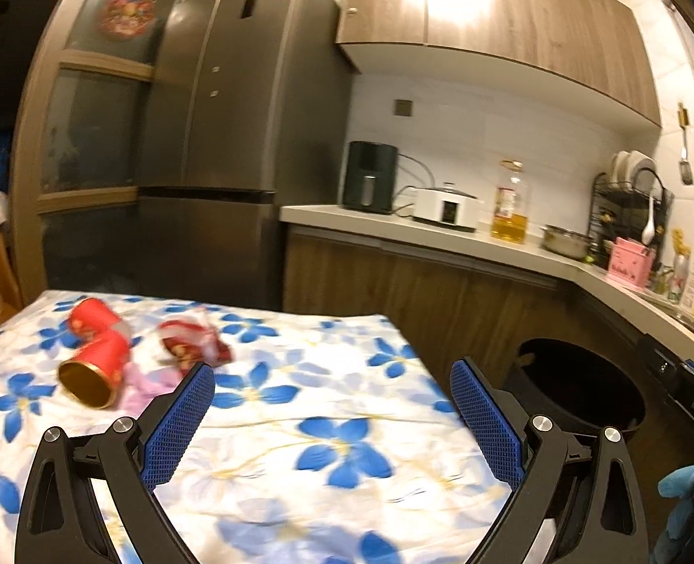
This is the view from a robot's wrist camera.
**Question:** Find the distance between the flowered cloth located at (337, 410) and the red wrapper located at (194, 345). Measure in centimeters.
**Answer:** around 17.0 centimeters

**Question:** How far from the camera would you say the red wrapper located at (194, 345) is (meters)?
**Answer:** around 0.282 meters

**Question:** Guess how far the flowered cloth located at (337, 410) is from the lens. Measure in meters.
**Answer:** around 0.299 meters

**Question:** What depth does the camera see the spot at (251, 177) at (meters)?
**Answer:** around 0.830 meters

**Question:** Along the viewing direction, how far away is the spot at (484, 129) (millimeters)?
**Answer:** around 1174 millimeters

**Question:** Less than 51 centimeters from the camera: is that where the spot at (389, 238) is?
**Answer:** no

